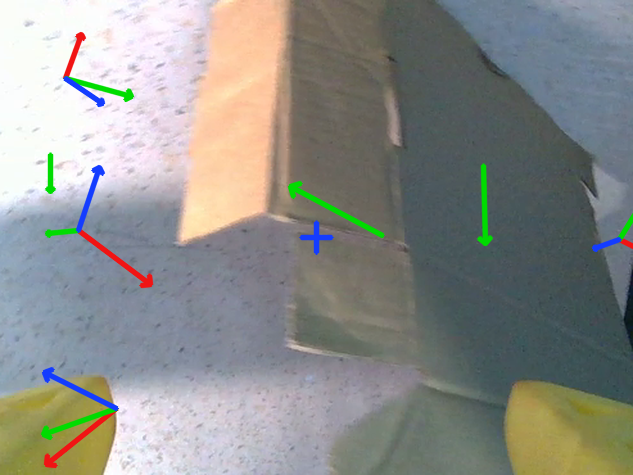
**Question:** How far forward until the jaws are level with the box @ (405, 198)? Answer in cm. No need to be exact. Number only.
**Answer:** 14

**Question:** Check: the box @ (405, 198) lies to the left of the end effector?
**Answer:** No.

